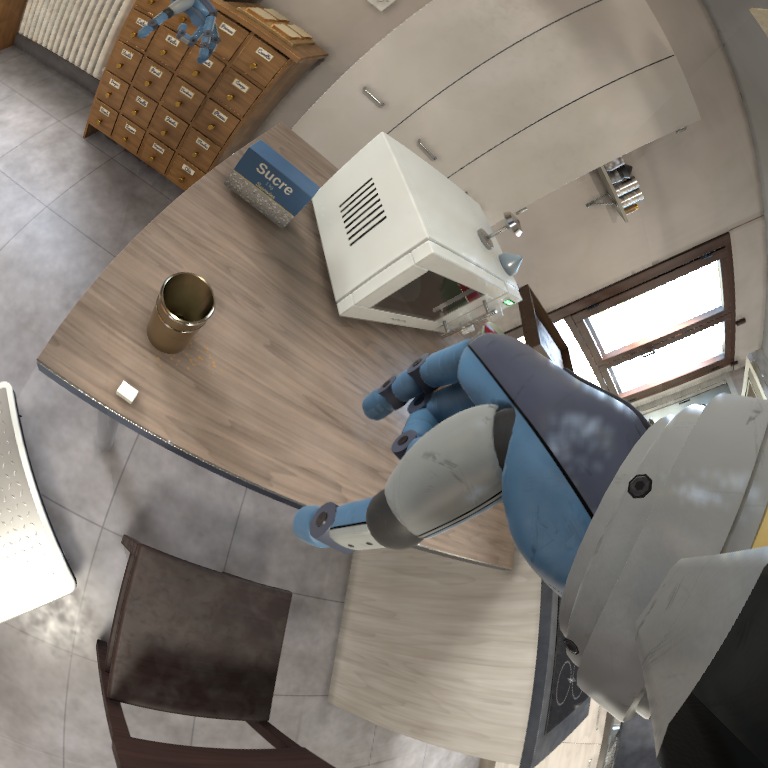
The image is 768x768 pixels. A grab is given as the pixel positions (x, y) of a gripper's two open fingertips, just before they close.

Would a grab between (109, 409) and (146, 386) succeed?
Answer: Yes

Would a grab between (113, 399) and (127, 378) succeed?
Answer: Yes

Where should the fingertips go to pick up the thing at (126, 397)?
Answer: [[119, 405], [134, 382]]

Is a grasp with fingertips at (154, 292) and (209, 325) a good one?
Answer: Yes

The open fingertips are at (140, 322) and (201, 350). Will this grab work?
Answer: No

